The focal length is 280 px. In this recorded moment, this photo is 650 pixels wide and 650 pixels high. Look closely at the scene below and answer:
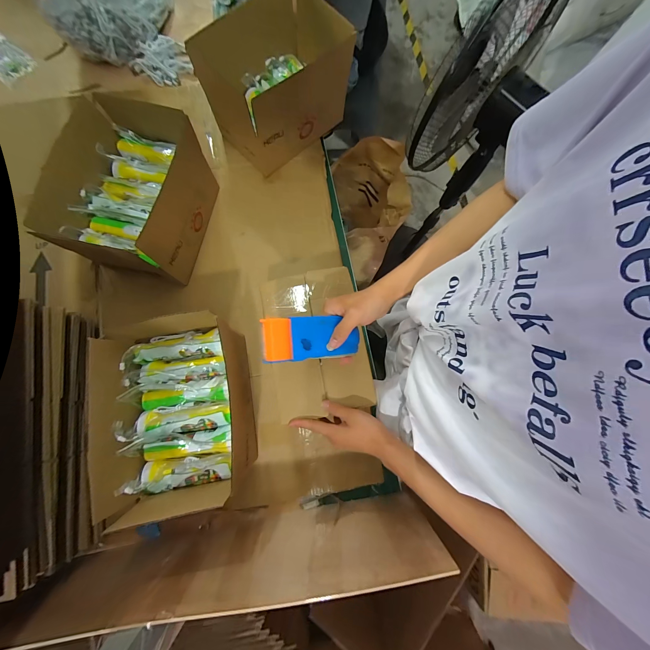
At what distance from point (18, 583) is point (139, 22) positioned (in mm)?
1199

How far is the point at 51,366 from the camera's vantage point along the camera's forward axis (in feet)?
1.596

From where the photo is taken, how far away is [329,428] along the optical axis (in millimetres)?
458

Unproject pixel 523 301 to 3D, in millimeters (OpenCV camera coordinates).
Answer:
(142, -17, 199)

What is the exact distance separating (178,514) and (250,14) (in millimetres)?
905

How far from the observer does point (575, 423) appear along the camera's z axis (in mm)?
170

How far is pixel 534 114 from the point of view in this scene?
300 millimetres

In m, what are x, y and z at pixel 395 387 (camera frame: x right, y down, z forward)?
(0.112, 0.099, 0.440)

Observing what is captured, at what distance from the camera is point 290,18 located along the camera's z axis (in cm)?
59.6

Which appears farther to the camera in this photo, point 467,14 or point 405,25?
point 405,25

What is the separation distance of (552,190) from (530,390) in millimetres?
171

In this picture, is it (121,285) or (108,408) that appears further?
(121,285)

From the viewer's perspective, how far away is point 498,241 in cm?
25.0

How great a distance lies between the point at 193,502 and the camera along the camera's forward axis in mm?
411

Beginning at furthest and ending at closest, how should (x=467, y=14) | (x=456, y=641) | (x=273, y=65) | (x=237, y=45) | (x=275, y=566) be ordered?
(x=467, y=14)
(x=456, y=641)
(x=273, y=65)
(x=237, y=45)
(x=275, y=566)

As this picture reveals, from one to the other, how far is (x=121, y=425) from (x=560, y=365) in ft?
1.855

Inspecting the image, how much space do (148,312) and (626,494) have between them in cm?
71.6

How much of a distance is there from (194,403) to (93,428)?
141mm

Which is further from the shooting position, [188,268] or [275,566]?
[188,268]

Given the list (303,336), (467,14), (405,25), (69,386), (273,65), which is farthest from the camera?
(405,25)

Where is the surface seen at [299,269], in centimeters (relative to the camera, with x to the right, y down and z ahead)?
(-6.0, -13.1, 66.6)

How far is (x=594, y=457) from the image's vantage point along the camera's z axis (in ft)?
0.518

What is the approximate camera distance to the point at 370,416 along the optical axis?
0.451 meters
